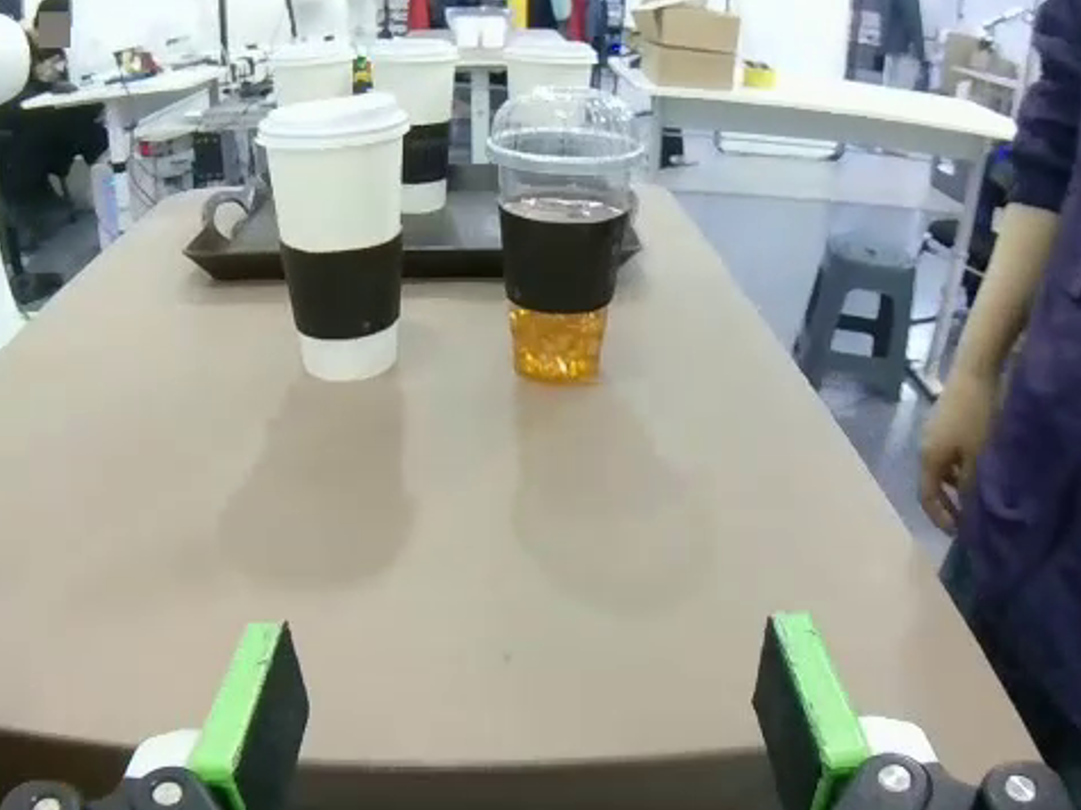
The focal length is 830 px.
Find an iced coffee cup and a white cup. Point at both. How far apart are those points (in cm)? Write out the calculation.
Iced coffee cup: pixel (567, 149), depth ≈ 43.5 cm
White cup: pixel (335, 149), depth ≈ 42.7 cm
Difference in the image plane ≈ 12.6 cm
Depth difference = 43.5 − 42.7 = 0.8 cm
Straight-line distance = √(difference in the image plane² + depth difference²) = √(12.6² + 0.8²) = 12.6 cm
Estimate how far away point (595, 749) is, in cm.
27.9
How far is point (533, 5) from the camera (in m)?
3.835
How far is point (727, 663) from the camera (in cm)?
31.7
